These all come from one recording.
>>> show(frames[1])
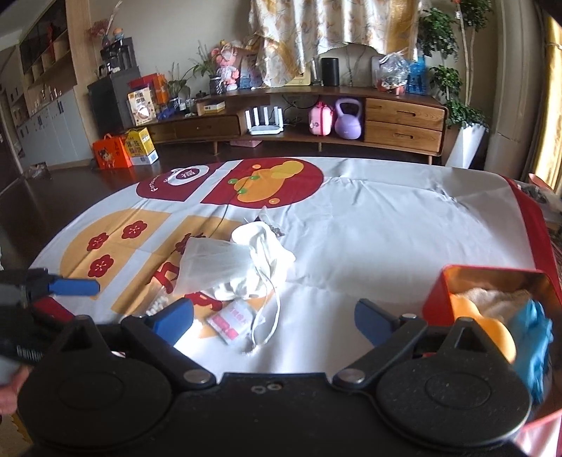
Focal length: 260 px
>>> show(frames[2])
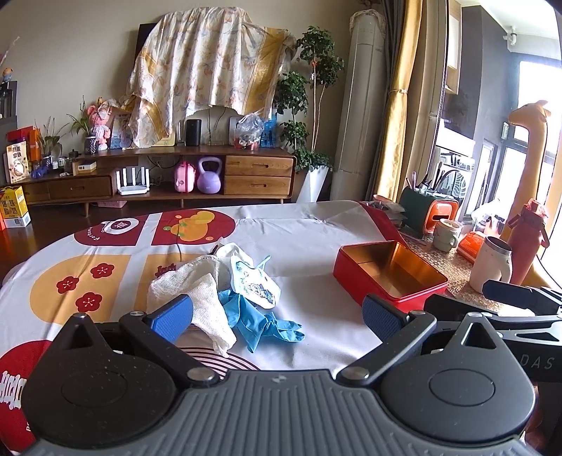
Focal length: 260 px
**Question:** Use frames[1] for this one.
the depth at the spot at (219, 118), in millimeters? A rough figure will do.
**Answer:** approx. 1609 millimeters

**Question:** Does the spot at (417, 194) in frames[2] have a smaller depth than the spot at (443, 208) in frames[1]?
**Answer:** no

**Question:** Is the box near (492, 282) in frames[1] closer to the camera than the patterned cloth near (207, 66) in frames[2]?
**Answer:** yes

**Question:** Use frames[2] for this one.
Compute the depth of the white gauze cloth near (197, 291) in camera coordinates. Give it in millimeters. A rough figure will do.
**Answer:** approx. 317 millimeters

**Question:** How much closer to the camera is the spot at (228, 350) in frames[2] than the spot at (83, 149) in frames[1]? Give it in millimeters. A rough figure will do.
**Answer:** 1857 millimeters

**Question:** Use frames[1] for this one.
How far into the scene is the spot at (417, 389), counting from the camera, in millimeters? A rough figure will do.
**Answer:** approx. 50 millimeters

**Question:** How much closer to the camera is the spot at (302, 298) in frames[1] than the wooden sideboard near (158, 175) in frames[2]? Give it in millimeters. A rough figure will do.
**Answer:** 1566 millimeters

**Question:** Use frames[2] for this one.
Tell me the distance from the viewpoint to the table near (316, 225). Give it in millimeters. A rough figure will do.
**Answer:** approx. 734 millimeters

